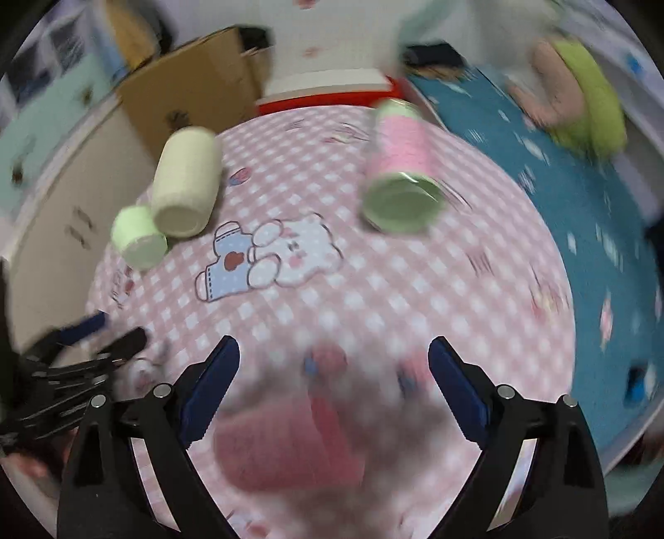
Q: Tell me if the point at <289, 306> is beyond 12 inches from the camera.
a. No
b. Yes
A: a
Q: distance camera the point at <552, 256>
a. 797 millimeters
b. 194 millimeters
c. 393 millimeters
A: b
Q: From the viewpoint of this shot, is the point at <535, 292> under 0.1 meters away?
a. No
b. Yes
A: a
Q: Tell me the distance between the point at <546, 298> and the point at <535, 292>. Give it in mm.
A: 15 millimeters
